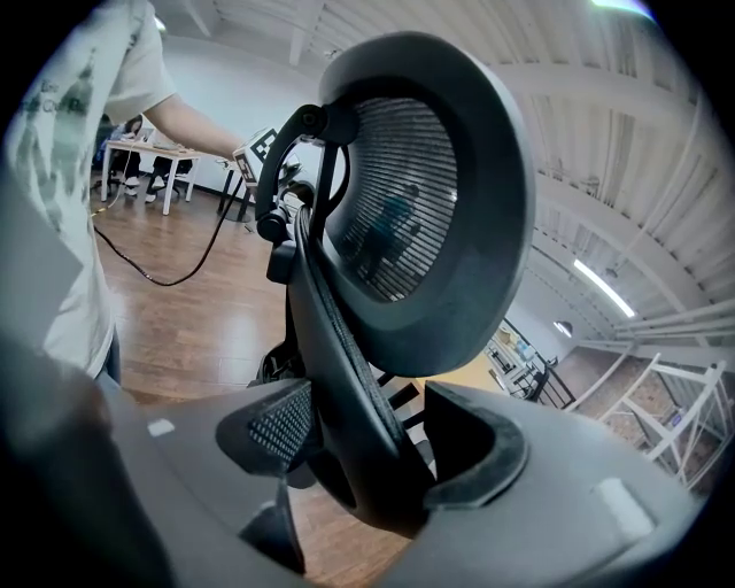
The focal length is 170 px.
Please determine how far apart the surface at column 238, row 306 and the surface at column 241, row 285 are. 0.9 ft
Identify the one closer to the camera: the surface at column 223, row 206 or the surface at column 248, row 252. the surface at column 248, row 252
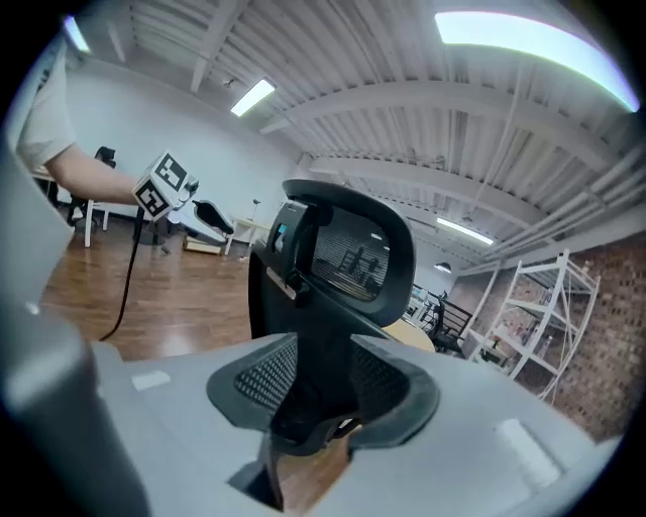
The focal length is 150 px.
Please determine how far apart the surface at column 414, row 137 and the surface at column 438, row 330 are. 10.3 ft
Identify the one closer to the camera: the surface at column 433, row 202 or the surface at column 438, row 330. the surface at column 438, row 330
